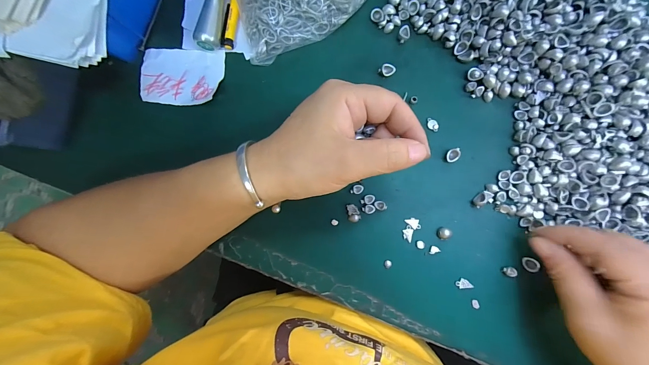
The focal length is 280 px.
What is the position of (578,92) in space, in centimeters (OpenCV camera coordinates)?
(20.1, -7.2, 22.1)

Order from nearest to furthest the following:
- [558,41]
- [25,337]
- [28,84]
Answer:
[25,337] < [28,84] < [558,41]

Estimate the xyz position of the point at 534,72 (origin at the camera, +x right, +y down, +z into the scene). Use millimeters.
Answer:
(176, -93, 234)

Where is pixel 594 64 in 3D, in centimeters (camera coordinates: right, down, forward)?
(20.9, -9.2, 21.6)

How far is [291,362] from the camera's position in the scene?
16.9 cm

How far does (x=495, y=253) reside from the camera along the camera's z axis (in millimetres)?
237

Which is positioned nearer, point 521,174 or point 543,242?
point 543,242

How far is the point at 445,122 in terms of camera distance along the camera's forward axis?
0.244m

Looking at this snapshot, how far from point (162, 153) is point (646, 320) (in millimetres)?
364

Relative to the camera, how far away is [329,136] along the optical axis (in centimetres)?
16.0

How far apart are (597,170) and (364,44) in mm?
216

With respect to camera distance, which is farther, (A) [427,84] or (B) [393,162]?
(A) [427,84]

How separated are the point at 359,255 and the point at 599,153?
207 millimetres

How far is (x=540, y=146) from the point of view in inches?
9.14

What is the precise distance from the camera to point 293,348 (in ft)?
0.576

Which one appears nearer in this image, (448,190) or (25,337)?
(25,337)

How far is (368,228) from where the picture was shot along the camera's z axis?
0.243 metres

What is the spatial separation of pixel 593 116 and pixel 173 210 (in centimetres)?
32.2

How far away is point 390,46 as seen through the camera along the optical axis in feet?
0.816

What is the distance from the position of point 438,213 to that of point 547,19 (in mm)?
180

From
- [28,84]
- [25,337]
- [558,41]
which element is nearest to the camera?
[25,337]

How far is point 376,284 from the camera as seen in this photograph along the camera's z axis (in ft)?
0.793

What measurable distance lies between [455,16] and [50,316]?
1.136ft
